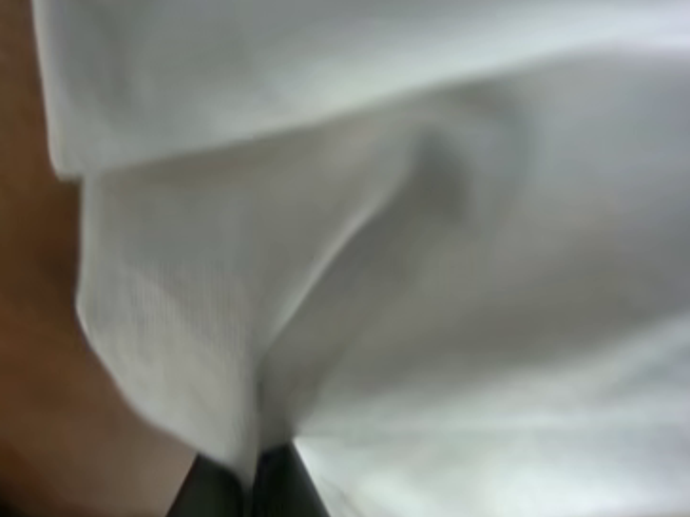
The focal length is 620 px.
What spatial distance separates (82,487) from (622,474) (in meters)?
0.135

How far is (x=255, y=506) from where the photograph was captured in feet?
0.235

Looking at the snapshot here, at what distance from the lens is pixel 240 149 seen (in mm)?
104

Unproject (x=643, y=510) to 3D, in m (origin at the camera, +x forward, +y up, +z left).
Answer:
(0.164, -0.061, -0.072)

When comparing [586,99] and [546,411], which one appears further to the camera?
[546,411]

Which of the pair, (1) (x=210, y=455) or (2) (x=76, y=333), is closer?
(1) (x=210, y=455)

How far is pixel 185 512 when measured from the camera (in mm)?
66

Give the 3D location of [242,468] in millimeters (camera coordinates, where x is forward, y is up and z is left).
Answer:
(80, -27, 13)

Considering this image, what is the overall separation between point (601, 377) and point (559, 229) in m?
0.037

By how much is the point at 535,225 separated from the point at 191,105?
0.064 m

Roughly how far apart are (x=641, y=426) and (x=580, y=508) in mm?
31

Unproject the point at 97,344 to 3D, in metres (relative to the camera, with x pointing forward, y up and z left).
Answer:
(0.128, -0.019, 0.054)

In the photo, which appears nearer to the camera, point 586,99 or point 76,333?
point 586,99

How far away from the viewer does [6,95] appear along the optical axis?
3.73 inches

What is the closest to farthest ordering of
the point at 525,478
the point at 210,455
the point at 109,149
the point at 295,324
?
the point at 210,455 < the point at 109,149 < the point at 295,324 < the point at 525,478

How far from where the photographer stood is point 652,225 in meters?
0.117

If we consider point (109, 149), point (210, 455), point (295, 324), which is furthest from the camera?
point (295, 324)

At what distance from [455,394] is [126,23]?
0.096 metres

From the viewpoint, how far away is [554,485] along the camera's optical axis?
15.7 centimetres

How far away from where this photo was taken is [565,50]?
97mm

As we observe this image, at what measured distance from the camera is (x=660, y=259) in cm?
12.1

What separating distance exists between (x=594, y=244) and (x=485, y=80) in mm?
39

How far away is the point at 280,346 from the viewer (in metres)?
0.126
